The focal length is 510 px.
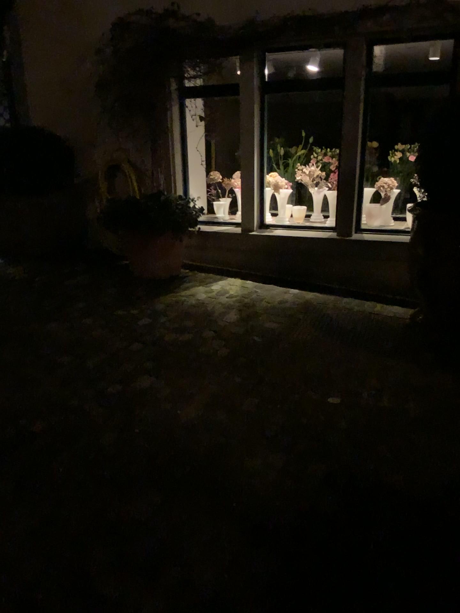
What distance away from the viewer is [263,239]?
4297 millimetres

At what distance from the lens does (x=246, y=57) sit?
12.8ft

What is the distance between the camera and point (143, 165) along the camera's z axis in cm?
453

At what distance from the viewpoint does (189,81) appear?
3.89 m

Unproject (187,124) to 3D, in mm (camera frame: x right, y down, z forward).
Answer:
(-329, -1368, 3973)

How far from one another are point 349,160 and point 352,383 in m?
1.95

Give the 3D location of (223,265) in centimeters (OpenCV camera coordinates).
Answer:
(-5, -30, 443)

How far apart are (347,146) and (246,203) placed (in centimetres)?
94

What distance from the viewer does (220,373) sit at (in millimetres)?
2707

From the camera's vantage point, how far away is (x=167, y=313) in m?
3.49

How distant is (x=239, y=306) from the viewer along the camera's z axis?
3.66m

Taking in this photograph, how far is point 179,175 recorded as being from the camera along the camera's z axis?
4484 mm

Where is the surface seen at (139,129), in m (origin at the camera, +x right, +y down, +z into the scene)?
(-0.76, -1.43, 4.27)

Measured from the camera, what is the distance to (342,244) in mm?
4055
